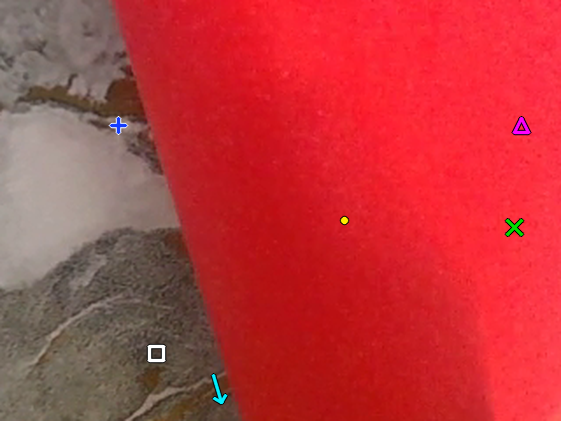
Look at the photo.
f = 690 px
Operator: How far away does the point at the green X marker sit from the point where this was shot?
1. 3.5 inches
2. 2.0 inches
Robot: 1
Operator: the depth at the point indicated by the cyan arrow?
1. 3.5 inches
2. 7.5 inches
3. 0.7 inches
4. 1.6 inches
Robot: 1
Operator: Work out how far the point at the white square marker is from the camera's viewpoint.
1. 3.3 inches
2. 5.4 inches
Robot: 1
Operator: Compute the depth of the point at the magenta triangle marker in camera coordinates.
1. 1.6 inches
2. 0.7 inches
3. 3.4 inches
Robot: 3
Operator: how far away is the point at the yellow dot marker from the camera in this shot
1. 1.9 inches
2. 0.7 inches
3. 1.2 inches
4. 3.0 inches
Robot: 4
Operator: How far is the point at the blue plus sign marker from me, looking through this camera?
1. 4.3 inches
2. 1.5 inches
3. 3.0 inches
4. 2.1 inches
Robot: 3
